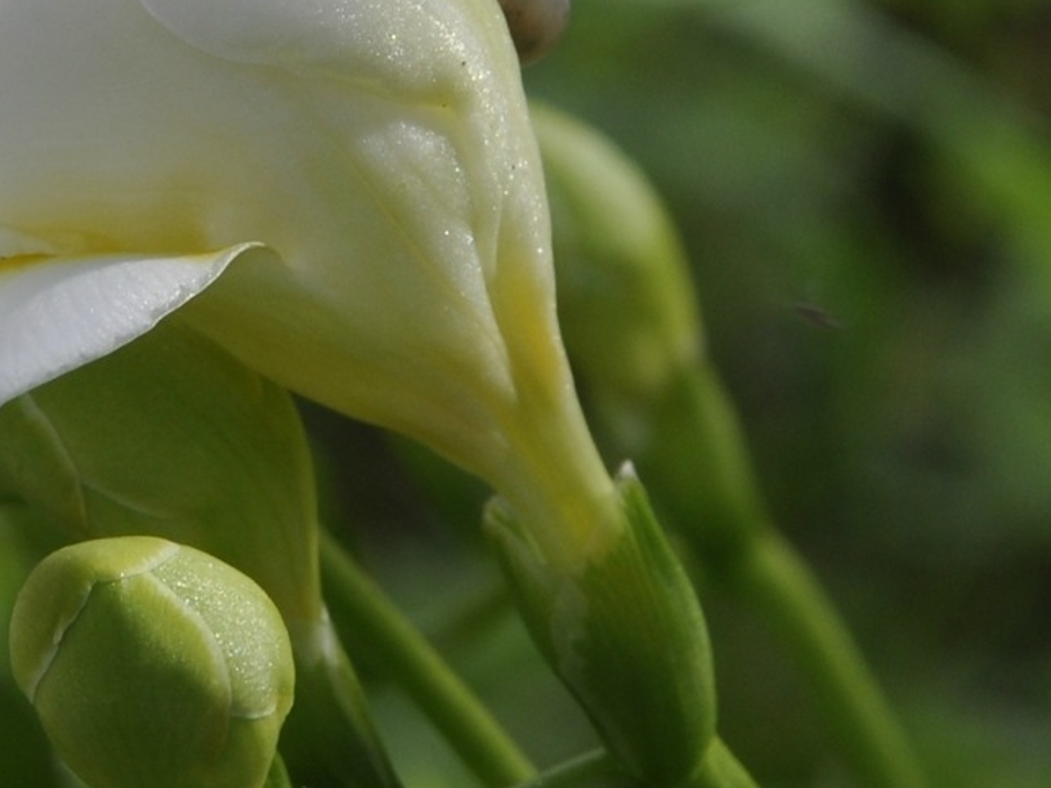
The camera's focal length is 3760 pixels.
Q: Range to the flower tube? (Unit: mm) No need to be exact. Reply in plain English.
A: As far as I can tell, the flower tube is 140 mm from the camera.
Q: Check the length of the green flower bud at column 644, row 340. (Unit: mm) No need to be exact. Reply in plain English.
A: Lengthwise, the green flower bud at column 644, row 340 comes in at around 25 mm.
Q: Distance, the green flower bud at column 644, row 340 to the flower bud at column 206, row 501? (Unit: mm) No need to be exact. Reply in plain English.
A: Measured in 3D, the distance from the green flower bud at column 644, row 340 to the flower bud at column 206, row 501 is 48 mm.
